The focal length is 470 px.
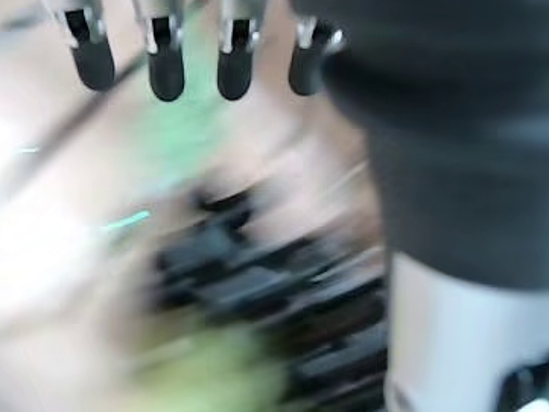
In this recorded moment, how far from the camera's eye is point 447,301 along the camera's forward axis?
85 mm

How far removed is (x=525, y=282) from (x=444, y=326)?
0.02 meters

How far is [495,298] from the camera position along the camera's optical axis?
8.1cm

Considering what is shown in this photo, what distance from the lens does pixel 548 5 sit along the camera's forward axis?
0.165ft

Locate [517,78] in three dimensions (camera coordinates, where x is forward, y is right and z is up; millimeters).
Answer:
(56, 26, 14)

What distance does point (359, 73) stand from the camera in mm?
67

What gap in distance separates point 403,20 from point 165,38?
14.0 cm

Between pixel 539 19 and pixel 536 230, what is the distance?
0.100 feet

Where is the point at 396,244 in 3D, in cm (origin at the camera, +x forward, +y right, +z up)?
(8.6, 2.1, -0.7)

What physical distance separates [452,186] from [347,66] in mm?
22

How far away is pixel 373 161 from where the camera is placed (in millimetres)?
76

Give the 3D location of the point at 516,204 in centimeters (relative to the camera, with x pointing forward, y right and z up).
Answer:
(6.8, 3.2, 0.0)

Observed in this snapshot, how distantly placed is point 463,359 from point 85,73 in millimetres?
138

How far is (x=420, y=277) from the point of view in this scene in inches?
3.36

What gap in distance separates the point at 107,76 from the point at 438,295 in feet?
0.43

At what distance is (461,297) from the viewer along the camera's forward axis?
0.08 meters

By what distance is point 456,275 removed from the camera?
0.264 feet

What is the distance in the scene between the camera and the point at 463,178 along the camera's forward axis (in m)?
0.07
